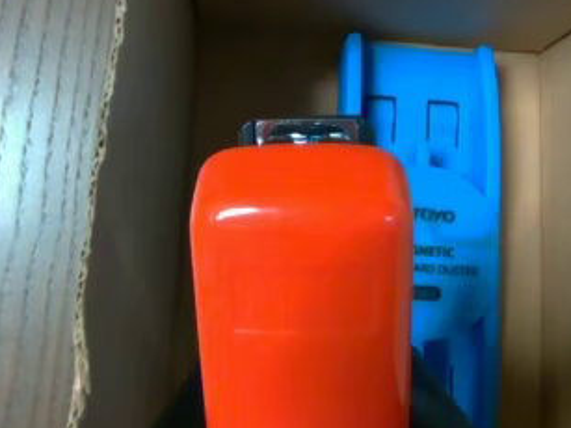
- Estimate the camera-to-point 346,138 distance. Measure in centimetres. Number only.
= 8.2
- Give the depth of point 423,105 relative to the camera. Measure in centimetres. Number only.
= 20.5
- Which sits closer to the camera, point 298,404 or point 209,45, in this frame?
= point 298,404
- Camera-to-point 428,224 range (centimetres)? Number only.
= 18.6
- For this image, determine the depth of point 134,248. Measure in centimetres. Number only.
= 13.7
